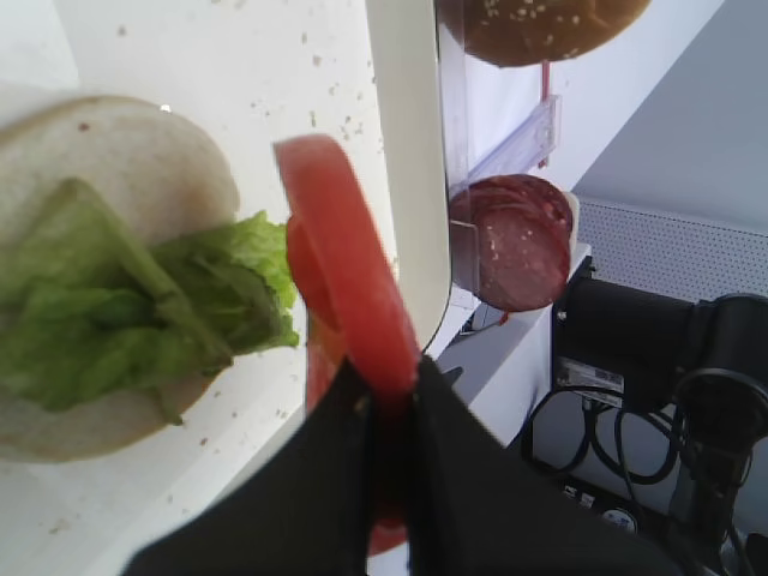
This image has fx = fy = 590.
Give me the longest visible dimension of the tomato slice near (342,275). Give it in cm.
My estimate is 5.0 cm.
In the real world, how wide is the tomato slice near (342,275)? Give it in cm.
Looks like 1.1 cm.
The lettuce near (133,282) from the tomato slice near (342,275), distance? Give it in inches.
Roughly 2.4 in.
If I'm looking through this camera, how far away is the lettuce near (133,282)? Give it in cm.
Around 13.2 cm.
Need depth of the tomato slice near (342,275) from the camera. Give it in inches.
Looks like 3.7 in.
